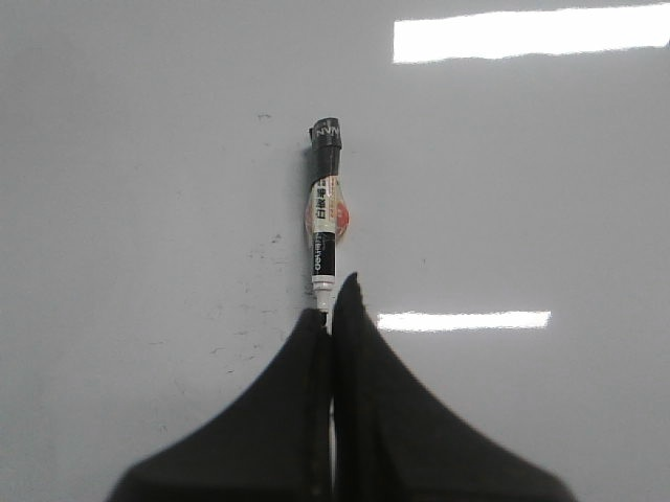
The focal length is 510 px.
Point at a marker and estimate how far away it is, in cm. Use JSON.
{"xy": [327, 214], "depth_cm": 32.6}
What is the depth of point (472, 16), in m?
0.385
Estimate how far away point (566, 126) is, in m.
0.364
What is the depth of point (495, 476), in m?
0.060
